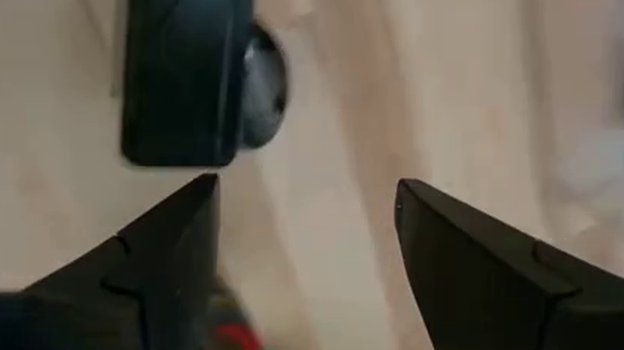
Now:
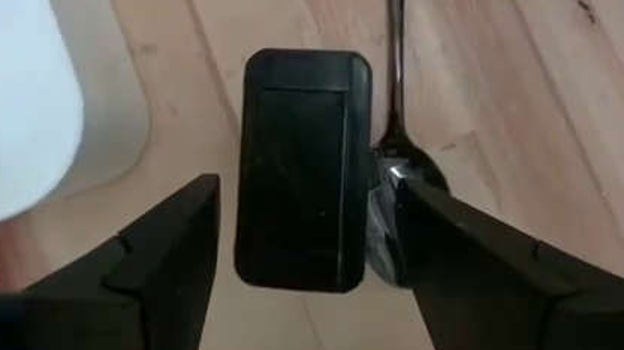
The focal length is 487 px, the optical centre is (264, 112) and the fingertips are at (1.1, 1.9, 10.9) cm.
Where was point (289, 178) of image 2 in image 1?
[176, 76]
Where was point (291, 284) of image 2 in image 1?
[173, 163]
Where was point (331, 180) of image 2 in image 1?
[213, 77]
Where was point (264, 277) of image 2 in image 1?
[150, 159]
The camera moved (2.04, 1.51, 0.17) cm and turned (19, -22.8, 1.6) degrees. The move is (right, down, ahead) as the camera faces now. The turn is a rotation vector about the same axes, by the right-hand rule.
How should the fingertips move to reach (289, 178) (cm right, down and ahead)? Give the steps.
Same point in image 1: (176, 76)
Lens distortion: small
With the camera's turn undone = (176, 76) rotated by (-19, 22.8, -1.6) degrees = (376, 243)
Parallax in x = 376 − 289 = 87 px
Pixels from centre = 376 − 264 = 112 px
Depth = (focal length × move right − pixels from centre × move ahead) ÷ parallax = (487 × 2.04 − 112 × 0.17) ÷ 87 = (993.48 − 19.04) ÷ 87 = 974.44 ÷ 87 = 11.2 cm
Right of the camera = (x − centre x) × depth ÷ focal length = (289 − 264) × 11.2 ÷ 487 = 0.6 cm
Down from the camera = (y − centre y) × depth ÷ focal length = (178 − 112) × 11.2 ÷ 487 = 1.5 cm
From the fingertips = (right, down, depth) − fingertips = (0.6, 1.5, 11.2) − (1.1, 1.9, 10.9) = (-0.5, -0.4, 0.3) cm
Would the fingertips close on that exact spot? yes
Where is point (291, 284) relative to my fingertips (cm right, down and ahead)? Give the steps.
Same point in image 1: (173, 163)
Lens distortion: small
With the camera's turn undone = (173, 163) rotated by (-19, 22.8, -1.6) degrees = (376, 342)
Parallax in x = 376 − 291 = 85 px
Pixels from centre = 376 − 264 = 112 px
Depth = (focal length × move right − pixels from centre × move ahead) ÷ parallax = (487 × 2.04 − 112 × 0.17) ÷ 85 = (993.48 − 19.04) ÷ 85 = 974.44 ÷ 85 = 11.5 cm
Right of the camera = (x − centre x) × depth ÷ focal length = (291 − 264) × 11.5 ÷ 487 = 0.6 cm
Down from the camera = (y − centre y) × depth ÷ focal length = (284 − 112) × 11.5 ÷ 487 = 4.1 cm
From the fingertips = (right, down, depth) − fingertips = (0.6, 4.1, 11.5) − (1.1, 1.9, 10.9) = (-0.5, 2.2, 0.6) cm
Would the fingertips close on that exact spot? no
